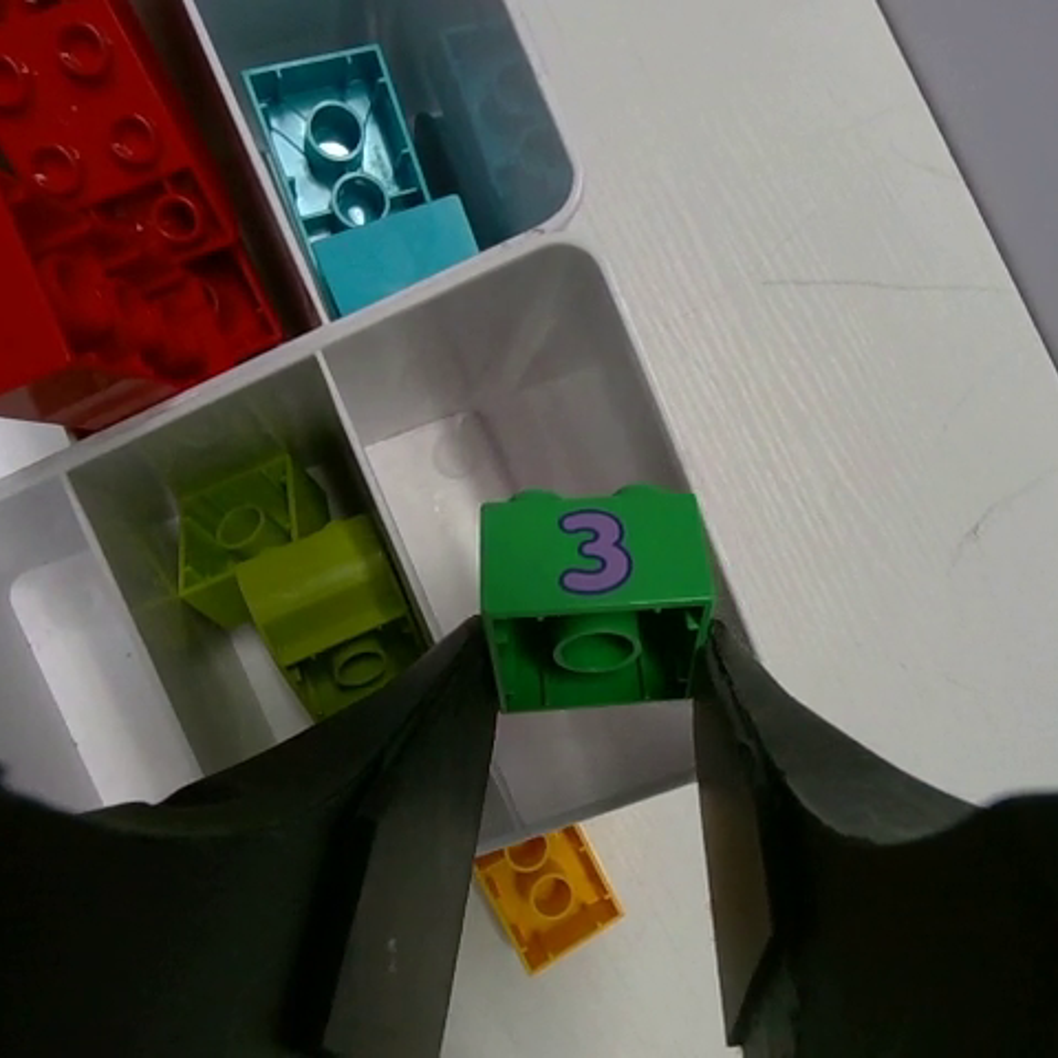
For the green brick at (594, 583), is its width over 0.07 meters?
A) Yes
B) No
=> B)
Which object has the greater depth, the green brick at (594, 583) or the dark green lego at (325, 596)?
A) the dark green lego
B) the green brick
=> A)
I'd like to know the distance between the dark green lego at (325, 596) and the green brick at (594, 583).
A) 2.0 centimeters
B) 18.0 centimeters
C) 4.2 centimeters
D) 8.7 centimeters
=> D)
